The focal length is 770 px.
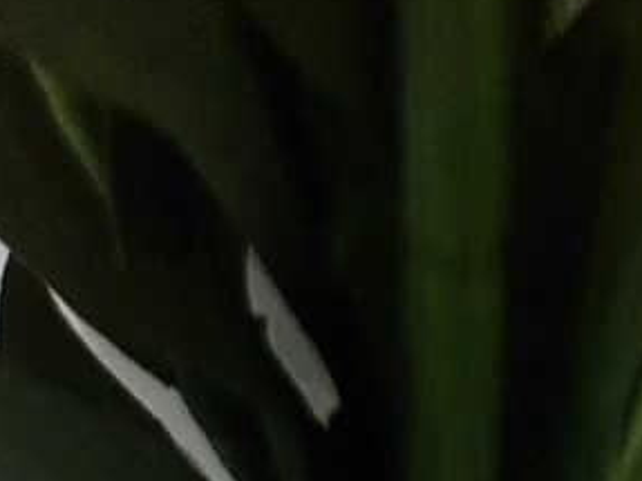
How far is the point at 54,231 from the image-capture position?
0.074m

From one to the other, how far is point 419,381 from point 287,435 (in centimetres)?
1.4

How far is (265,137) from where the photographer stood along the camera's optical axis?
0.059 metres

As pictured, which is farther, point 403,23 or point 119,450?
point 119,450

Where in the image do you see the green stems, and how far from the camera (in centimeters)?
(479, 365), 5.8 centimeters

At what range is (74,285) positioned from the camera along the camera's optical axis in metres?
0.075

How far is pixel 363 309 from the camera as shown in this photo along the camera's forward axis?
6.0 centimetres

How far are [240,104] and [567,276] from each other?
2.8 cm

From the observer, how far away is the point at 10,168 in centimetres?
7.5

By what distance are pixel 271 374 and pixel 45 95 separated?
3.4 cm

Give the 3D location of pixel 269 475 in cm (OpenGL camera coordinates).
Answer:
(-0.5, -2.2, -7.1)

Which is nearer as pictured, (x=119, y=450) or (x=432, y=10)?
(x=432, y=10)

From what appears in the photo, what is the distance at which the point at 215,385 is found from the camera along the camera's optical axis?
0.233 feet

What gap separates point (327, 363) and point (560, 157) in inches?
1.00

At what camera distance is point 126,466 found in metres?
0.074

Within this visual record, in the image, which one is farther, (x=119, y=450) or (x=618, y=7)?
(x=119, y=450)

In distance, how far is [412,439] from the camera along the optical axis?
61 millimetres

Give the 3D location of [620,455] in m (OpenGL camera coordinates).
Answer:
(0.025, -0.018, -0.058)
